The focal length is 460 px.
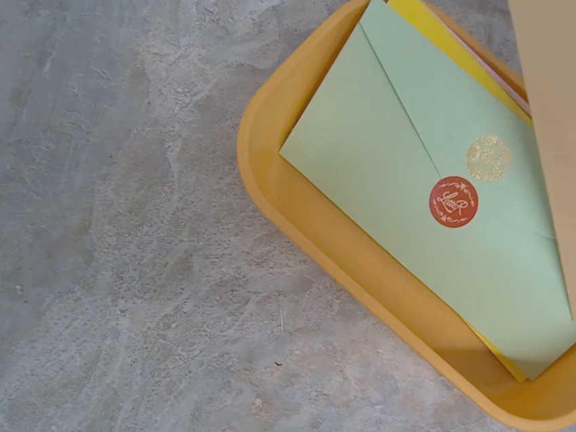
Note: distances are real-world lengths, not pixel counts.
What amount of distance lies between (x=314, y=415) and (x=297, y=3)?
268mm

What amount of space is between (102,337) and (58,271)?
0.153 ft

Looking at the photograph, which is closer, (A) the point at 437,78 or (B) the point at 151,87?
(A) the point at 437,78

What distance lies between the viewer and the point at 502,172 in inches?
9.91

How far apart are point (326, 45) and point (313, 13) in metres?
0.081

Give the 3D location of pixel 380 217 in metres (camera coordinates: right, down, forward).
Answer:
(0.061, 0.002, 0.291)

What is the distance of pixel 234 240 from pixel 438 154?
0.137 metres

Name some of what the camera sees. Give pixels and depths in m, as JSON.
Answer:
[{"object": "light green envelope", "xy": [432, 238], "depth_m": 0.278}, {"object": "yellow envelope", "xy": [425, 20], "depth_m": 0.259}]

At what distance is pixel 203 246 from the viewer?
0.300m

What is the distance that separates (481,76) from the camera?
0.251 meters

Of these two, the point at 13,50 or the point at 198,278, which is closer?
the point at 198,278

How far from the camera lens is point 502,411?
0.745 ft

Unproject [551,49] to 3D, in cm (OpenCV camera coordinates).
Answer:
(12.3, -7.3, 19.9)

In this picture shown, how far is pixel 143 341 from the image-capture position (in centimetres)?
28.7

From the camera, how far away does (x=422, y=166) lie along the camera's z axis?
0.271m

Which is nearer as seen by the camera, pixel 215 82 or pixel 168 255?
pixel 168 255

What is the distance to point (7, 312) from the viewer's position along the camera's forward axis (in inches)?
11.52

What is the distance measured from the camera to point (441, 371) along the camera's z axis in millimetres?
233
